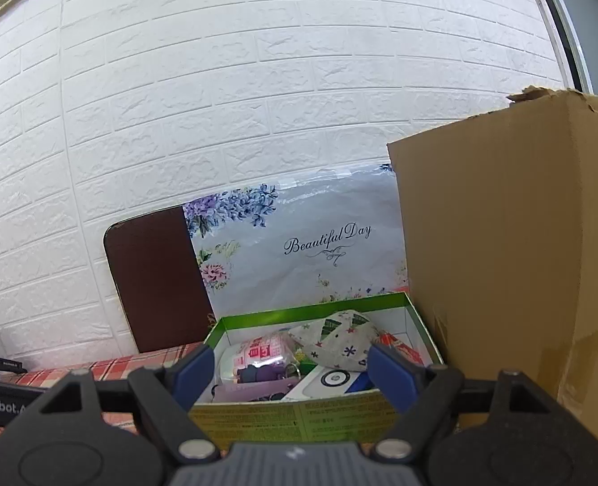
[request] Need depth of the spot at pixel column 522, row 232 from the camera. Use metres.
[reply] 0.142 metres
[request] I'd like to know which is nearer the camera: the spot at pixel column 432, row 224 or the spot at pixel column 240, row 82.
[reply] The spot at pixel column 432, row 224
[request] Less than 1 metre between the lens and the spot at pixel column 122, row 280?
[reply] Yes
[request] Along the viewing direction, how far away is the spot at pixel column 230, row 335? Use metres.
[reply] 0.477 metres
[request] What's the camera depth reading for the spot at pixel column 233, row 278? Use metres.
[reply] 0.579 metres
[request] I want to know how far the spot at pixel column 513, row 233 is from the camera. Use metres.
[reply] 0.152 metres
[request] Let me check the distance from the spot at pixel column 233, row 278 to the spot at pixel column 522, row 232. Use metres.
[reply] 0.498 metres
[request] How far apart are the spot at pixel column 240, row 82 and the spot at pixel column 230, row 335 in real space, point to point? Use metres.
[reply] 0.441 metres
